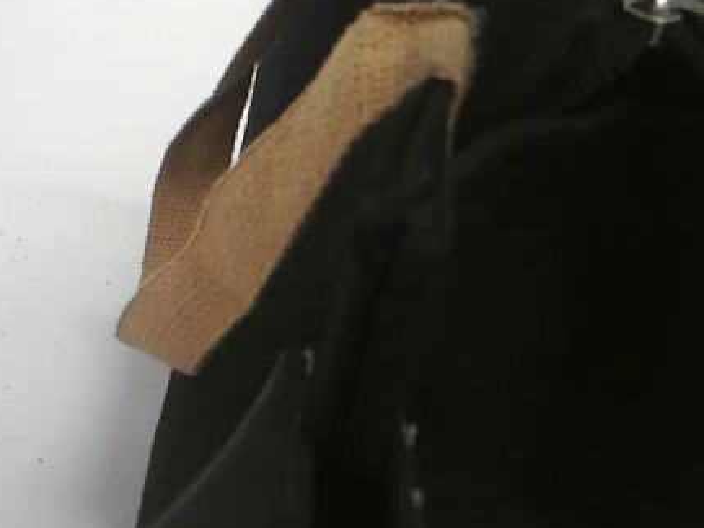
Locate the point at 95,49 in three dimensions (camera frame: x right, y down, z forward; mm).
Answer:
(-156, -130, 474)

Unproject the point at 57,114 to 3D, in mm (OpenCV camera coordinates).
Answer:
(-155, -78, 414)

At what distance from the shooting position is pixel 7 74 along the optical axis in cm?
44.0

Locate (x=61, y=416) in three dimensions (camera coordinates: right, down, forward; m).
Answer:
(-0.098, 0.051, 0.273)

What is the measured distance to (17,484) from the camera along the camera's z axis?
25.2 cm

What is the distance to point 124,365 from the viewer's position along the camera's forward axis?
293 millimetres

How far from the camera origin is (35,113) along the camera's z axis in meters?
0.41

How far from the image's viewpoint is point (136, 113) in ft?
1.39

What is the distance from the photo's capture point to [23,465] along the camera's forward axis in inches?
10.14

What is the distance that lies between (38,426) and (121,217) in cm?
11.3

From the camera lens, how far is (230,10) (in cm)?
54.1

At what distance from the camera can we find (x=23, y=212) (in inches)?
13.76

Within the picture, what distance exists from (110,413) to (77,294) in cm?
6.1

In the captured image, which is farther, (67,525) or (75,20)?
(75,20)

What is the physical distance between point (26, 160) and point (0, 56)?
0.11 meters

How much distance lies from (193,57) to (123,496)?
0.991ft

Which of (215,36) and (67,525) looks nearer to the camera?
(67,525)

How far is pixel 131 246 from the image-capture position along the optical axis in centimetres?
34.1

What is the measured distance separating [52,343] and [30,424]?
0.118 feet

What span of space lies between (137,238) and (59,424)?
0.10m
